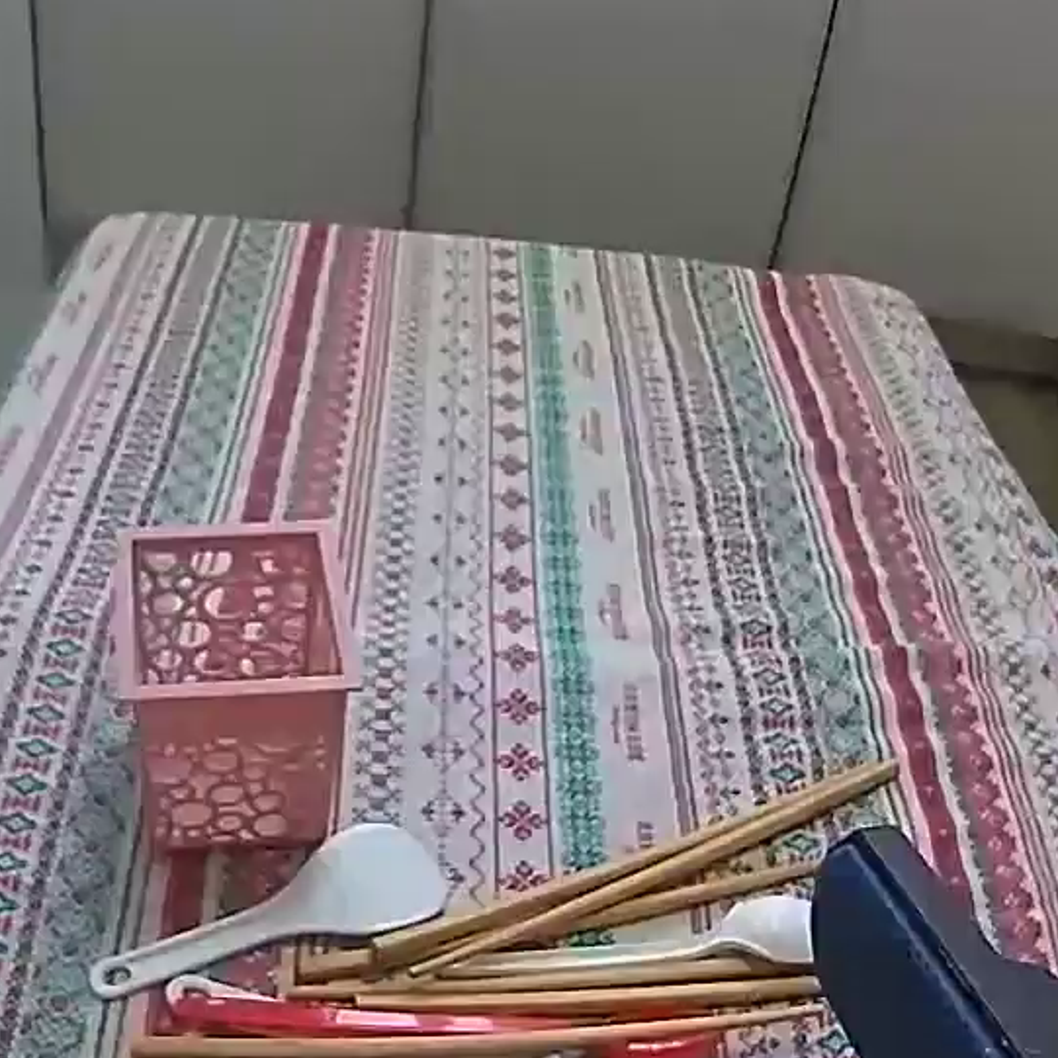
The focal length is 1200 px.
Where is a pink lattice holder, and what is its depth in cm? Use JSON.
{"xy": [233, 620], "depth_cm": 44.7}
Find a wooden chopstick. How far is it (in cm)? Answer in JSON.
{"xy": [701, 1027], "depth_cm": 37.6}
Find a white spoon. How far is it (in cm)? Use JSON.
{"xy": [374, 877], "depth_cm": 42.8}
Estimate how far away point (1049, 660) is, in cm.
52.8
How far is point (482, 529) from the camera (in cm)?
59.1
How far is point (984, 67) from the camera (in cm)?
107.2
